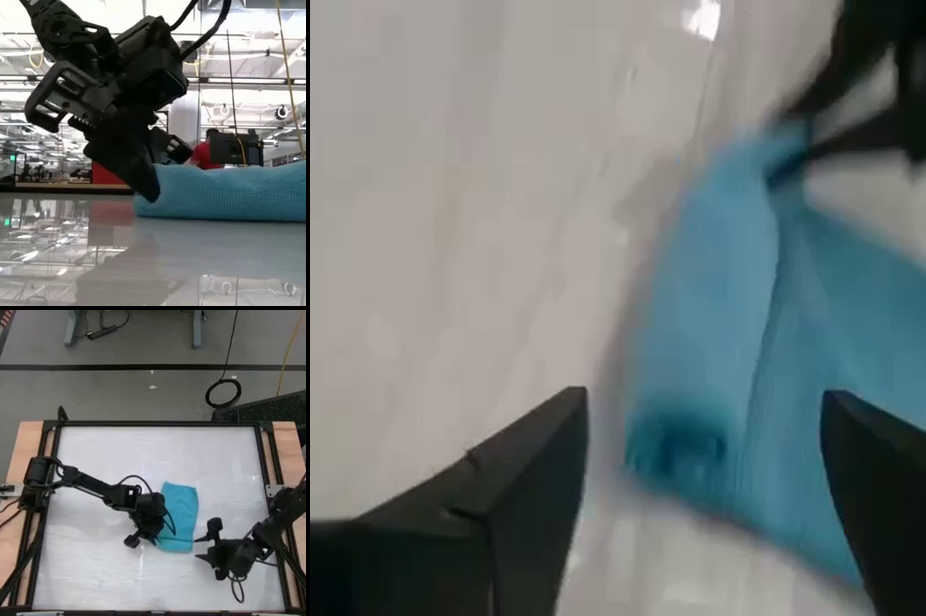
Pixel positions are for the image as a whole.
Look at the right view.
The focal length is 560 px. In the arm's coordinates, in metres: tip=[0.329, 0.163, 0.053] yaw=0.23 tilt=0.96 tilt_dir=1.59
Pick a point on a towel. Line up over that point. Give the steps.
Towel: at (791, 394)
Spot straight below the gripper: (625, 488)
Offset right in the picture ≈ 0.062 m
Offset up in the picture ≈ 0.040 m
Picture right, in the arm's axes = (cos(yaw), sin(yaw)) = (cos(0.23), sin(0.23)) = (0.974, 0.228)
Picture up, in the arm's axes = (-sin(yaw), cos(yaw)) = (-0.228, 0.974)
Move = offset right × picture right + offset up × picture up = 0.062 × (0.974, 0.228) + 0.040 × (-0.228, 0.974) = (0.051, 0.053) m
Target = tip + move = (0.329, 0.163) + (0.051, 0.053) = (0.380, 0.216) m
Distance to move = √(0.051² + 0.053²) = 0.074 m
Lined up before the move (within 0.02 m)? 0.074 ≥ 0.02, so no
